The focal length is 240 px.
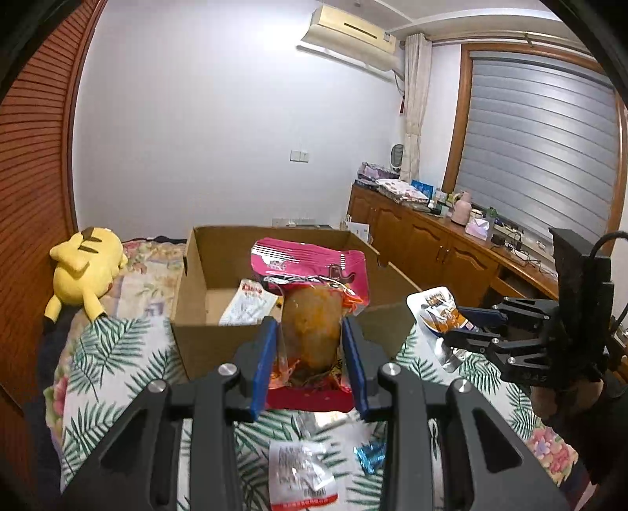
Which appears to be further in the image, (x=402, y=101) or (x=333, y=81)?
(x=402, y=101)

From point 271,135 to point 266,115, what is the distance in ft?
0.600

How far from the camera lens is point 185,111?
4.442ft

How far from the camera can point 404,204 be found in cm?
173.0

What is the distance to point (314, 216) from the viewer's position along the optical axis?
232.7 cm

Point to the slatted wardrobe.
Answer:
[31, 157]

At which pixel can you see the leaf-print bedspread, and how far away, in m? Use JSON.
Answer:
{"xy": [117, 354], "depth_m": 0.246}

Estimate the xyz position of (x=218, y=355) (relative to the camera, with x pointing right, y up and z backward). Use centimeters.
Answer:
(-9.4, -9.5, -21.7)

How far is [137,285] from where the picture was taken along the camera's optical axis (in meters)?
0.759

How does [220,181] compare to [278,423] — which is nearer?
[278,423]

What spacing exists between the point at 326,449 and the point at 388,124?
2594 mm

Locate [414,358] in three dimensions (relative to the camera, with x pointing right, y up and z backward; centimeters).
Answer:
(17.4, -16.5, -36.0)

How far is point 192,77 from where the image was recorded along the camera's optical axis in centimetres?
122.7

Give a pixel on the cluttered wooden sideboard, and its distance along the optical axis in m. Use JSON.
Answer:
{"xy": [427, 240], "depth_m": 1.558}

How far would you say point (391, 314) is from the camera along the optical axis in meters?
0.279

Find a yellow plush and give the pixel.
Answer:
(84, 271)

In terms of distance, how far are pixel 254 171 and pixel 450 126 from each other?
1.734 m

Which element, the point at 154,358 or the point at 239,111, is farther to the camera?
the point at 239,111

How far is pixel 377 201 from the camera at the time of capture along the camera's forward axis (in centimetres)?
201.1

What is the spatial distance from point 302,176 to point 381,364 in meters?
2.131

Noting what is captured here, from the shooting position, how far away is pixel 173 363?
0.270 metres

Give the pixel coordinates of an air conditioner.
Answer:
[349,34]
